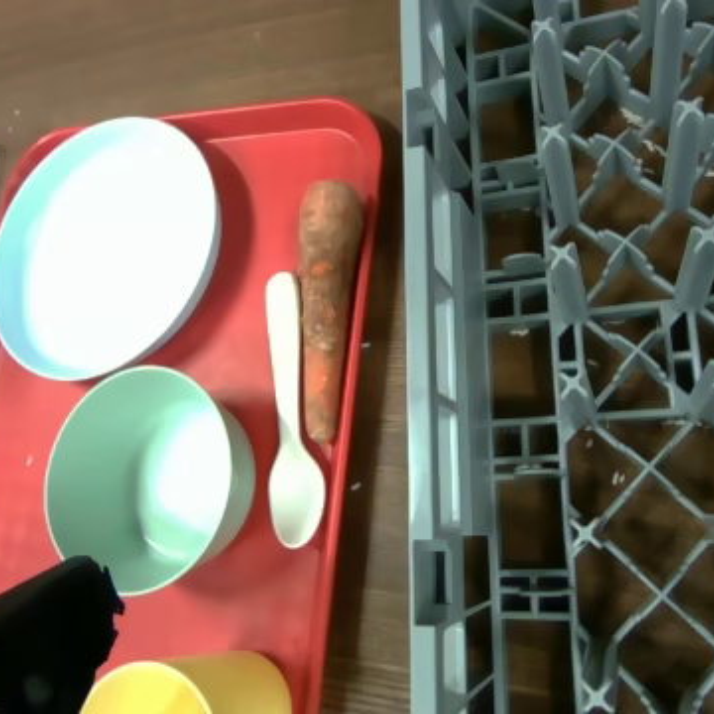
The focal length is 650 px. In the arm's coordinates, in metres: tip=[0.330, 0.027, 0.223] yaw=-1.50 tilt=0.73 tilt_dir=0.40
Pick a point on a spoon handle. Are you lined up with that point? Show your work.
Spoon handle: pixel (280, 290)
Where the gripper would land if lowered vertically: (547, 547)
Offset right in the image ≈ -0.150 m
Offset up in the image ≈ 0.144 m
Image right, in the arm's axes = (cos(yaw), sin(yaw)) = (cos(-1.50), sin(-1.50)) = (0.071, -0.997)
Image up, in the arm's axes = (-sin(yaw), cos(yaw)) = (0.997, 0.071)
Move = offset right · image right + offset up · image up = -0.150 · (0.071, -0.997) + 0.144 · (0.997, 0.071) = (0.133, 0.160) m
Goal = tip + move = (0.330, 0.027) + (0.133, 0.160) = (0.463, 0.187) m
Length of the move = √(0.133² + 0.160²) = 0.208 m
Lined up (within 0.02 m)? 0.208 ≥ 0.02, so no
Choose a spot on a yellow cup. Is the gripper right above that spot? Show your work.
Yellow cup: pixel (227, 683)
Where the gripper would land if lowered vertically: (547, 547)
Offset right in the image ≈ -0.144 m
Offset up in the image ≈ -0.062 m
Image right, in the arm's axes = (cos(yaw), sin(yaw)) = (cos(-1.50), sin(-1.50)) = (0.071, -0.997)
Image up, in the arm's axes = (-sin(yaw), cos(yaw)) = (0.997, 0.071)
Move = offset right · image right + offset up · image up = -0.144 · (0.071, -0.997) + (-0.062) · (0.997, 0.071) = (-0.072, 0.139) m
Goal = tip + move = (0.330, 0.027) + (-0.072, 0.139) = (0.258, 0.166) m
Length of the move = √((-0.072)² + 0.139²) = 0.157 m
Lined up (within 0.02 m)? 0.157 ≥ 0.02, so no
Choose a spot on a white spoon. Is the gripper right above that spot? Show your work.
White spoon: pixel (296, 484)
Where the gripper would land if lowered vertically: (547, 547)
Offset right in the image ≈ -0.132 m
Offset up in the image ≈ 0.030 m
Image right, in the arm's axes = (cos(yaw), sin(yaw)) = (cos(-1.50), sin(-1.50)) = (0.071, -0.997)
Image up, in the arm's axes = (-sin(yaw), cos(yaw)) = (0.997, 0.071)
Move = offset right · image right + offset up · image up = -0.132 · (0.071, -0.997) + 0.030 · (0.997, 0.071) = (0.021, 0.134) m
Goal = tip + move = (0.330, 0.027) + (0.021, 0.134) = (0.351, 0.161) m
Length of the move = √(0.021² + 0.134²) = 0.136 m
Lined up (within 0.02 m)? 0.136 ≥ 0.02, so no
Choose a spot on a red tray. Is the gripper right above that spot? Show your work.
Red tray: pixel (248, 603)
Where the gripper would land if lowered vertically: (547, 547)
Offset right in the image ≈ -0.163 m
Offset up in the image ≈ -0.033 m
Image right, in the arm's axes = (cos(yaw), sin(yaw)) = (cos(-1.50), sin(-1.50)) = (0.071, -0.997)
Image up, in the arm's axes = (-sin(yaw), cos(yaw)) = (0.997, 0.071)
Move = offset right · image right + offset up · image up = -0.163 · (0.071, -0.997) + (-0.033) · (0.997, 0.071) = (-0.044, 0.160) m
Goal = tip + move = (0.330, 0.027) + (-0.044, 0.160) = (0.286, 0.187) m
Length of the move = √((-0.044)² + 0.160²) = 0.166 m
Lined up (within 0.02 m)? 0.166 ≥ 0.02, so no
